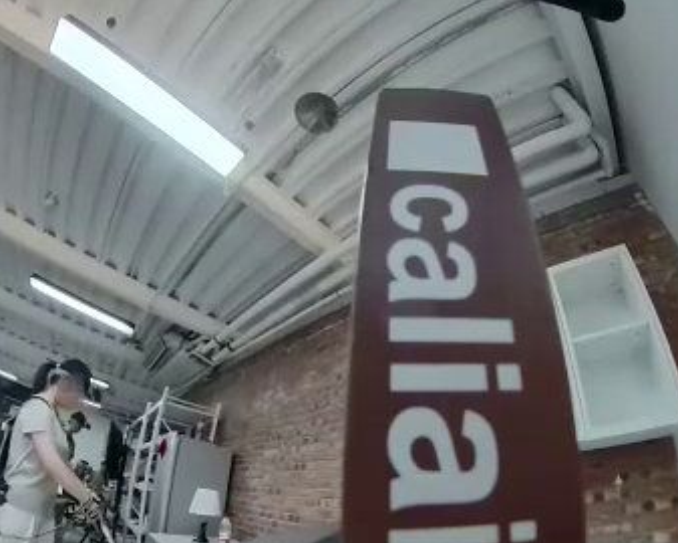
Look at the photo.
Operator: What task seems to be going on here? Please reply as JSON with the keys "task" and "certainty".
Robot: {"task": "unclear; possibly handling a dark red object with white lettering", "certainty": "low"}
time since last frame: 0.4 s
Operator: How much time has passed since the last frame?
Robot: 0.4 s have passed since the last frame.
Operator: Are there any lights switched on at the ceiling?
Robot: Yes, there are bright, long lights on at the ceiling.
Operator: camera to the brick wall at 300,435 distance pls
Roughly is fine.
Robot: 195 cm
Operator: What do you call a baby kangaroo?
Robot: A joey
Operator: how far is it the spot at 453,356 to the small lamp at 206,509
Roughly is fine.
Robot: 234 cm
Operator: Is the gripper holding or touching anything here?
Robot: No gripper fingers are clearly visible, so I can't tell whether the dark red object with white lettering up close is being held or touched.
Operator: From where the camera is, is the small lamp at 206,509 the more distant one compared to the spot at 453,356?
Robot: yes
